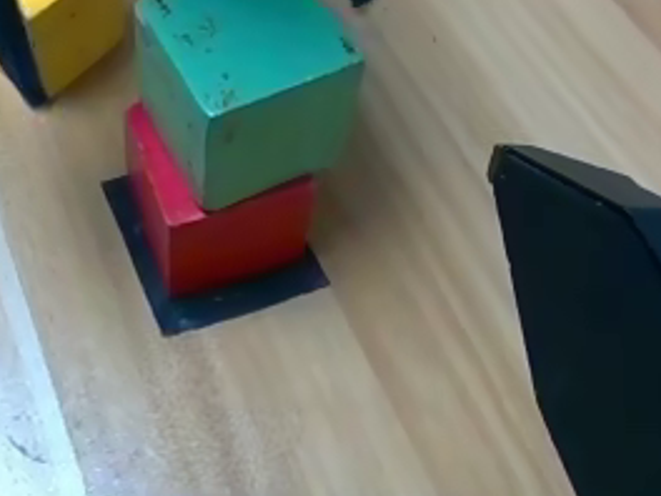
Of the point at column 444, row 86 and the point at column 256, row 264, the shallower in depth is the point at column 256, row 264.
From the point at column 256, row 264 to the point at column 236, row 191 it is 4 cm.
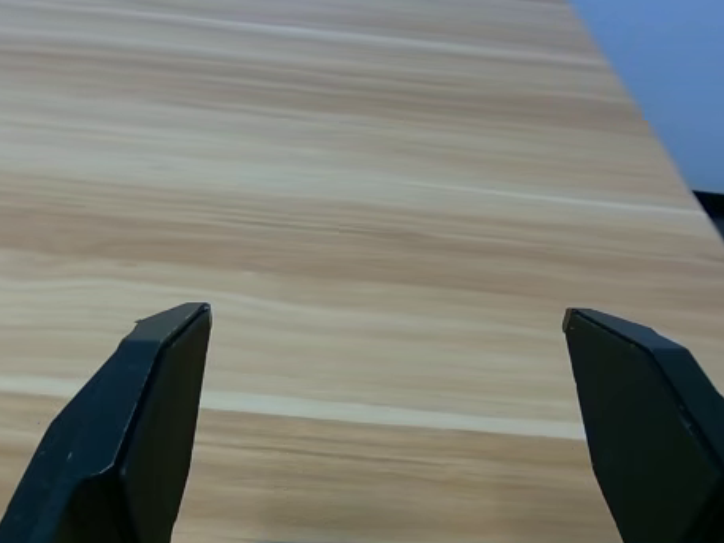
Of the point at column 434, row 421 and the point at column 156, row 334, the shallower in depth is the point at column 156, row 334.
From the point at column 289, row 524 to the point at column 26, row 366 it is 12 cm.
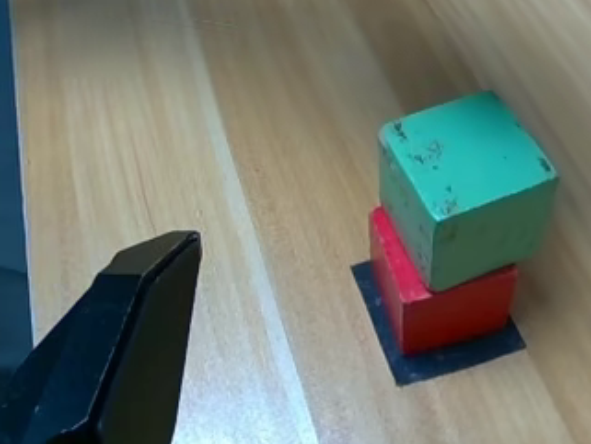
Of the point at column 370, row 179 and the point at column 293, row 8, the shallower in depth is the point at column 370, row 179.
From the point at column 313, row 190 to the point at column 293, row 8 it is 12 cm.
